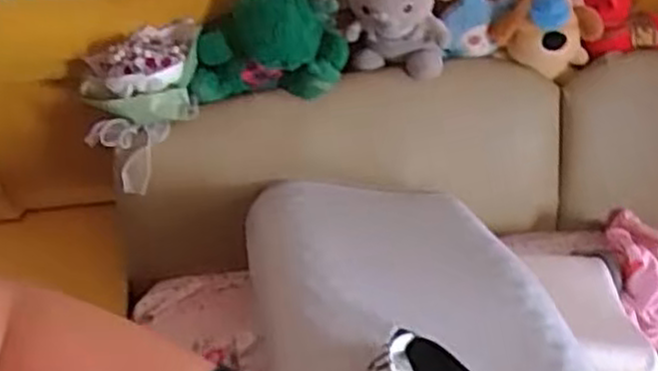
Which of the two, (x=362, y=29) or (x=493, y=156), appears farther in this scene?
(x=493, y=156)

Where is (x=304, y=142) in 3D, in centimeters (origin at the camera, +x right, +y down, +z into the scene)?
(-4.4, -8.3, 144.8)

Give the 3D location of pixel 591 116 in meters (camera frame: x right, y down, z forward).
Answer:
(0.491, -0.128, 1.379)

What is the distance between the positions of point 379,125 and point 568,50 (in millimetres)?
366

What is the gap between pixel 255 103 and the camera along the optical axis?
1410 millimetres

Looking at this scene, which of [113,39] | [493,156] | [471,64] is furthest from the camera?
[493,156]

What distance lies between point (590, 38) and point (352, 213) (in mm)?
529

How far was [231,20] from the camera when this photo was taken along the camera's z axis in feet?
3.768

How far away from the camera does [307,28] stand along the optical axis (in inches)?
46.70

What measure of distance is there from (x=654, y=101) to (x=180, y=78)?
852 mm

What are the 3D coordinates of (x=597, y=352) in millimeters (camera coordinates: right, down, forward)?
(377, 233, 1061)

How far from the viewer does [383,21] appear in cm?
115.4

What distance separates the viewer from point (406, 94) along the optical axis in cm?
133.8

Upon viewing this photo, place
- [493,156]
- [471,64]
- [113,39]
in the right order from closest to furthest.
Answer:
[113,39] < [471,64] < [493,156]

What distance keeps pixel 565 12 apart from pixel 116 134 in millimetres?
744

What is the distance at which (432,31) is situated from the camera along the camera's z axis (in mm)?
1206

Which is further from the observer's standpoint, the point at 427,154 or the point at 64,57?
the point at 427,154

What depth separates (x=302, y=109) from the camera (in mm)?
1396

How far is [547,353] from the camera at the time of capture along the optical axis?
2.967 ft

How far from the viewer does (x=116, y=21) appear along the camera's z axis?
1179 mm

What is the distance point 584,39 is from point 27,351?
1.108 meters

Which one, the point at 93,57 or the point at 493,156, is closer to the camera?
the point at 93,57

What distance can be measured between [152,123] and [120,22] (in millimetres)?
161
